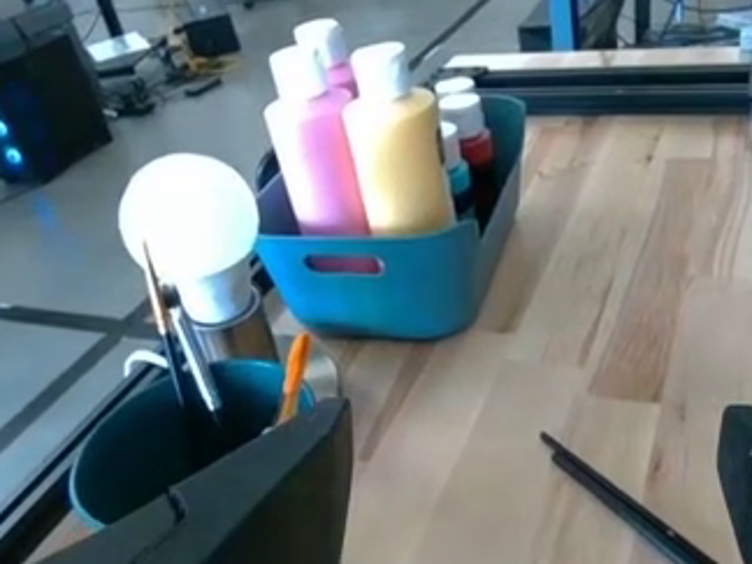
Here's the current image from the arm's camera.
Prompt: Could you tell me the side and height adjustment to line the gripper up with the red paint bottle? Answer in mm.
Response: left by 20 mm, up by 18 mm

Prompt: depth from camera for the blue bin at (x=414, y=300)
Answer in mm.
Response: 426 mm

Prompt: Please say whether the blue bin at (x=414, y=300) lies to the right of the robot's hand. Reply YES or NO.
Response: NO

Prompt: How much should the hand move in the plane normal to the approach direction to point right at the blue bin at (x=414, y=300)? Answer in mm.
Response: left by 45 mm, down by 80 mm

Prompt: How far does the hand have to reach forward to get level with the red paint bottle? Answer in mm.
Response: 401 mm

